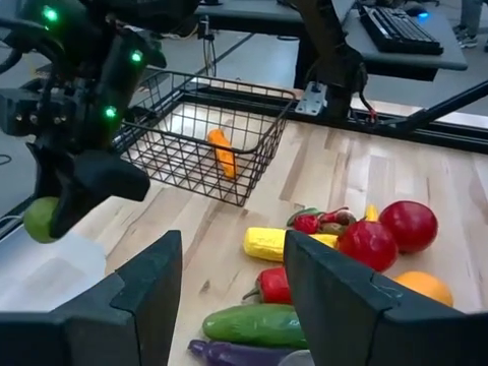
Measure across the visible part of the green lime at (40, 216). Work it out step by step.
Actual span ≈ 4.4 cm
Edges: (39, 242), (41, 197)
Apparent span = √((41 - 39)² + (242 - 197)²) = 45 px
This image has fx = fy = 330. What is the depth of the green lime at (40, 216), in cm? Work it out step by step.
Depth = focal length × actual span / apparent span = 330 × 4.4 / 45 = 32.3 cm
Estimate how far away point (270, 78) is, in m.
3.055
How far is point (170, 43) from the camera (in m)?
3.873
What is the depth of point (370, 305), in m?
0.060
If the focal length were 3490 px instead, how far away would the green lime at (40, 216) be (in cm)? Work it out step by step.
Depth = focal length × actual span / apparent span = 3490 × 4.4 / 45 = 341.2 cm
